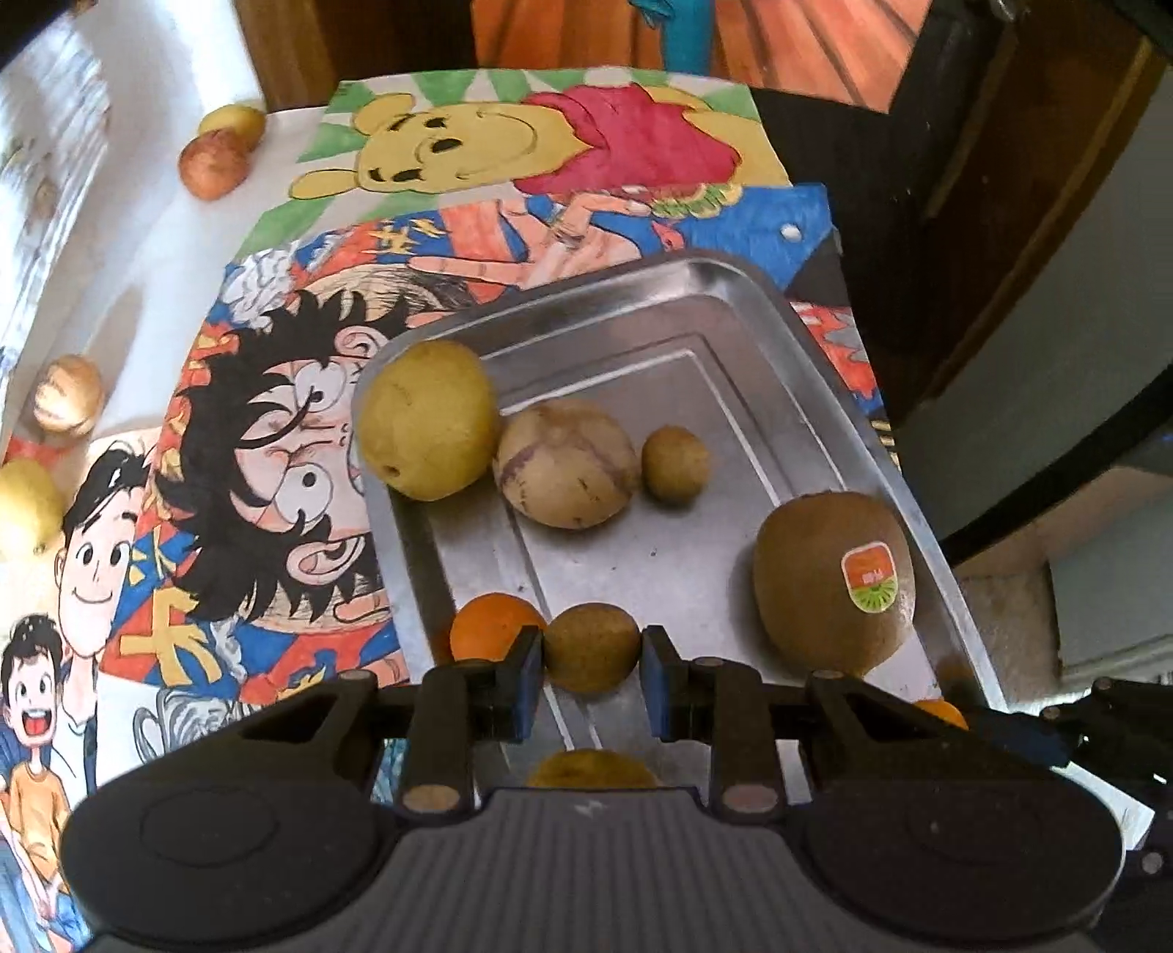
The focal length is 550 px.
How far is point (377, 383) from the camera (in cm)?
18.0
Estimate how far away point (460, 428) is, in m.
0.182
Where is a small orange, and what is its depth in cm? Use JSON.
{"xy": [490, 624], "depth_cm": 16.9}
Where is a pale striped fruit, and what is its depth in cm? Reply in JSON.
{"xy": [564, 463], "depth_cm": 17.8}
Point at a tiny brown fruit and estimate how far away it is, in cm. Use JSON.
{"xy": [674, 463], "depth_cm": 19.6}
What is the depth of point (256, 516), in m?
0.209
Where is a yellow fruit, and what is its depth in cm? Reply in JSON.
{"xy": [429, 419], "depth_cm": 17.7}
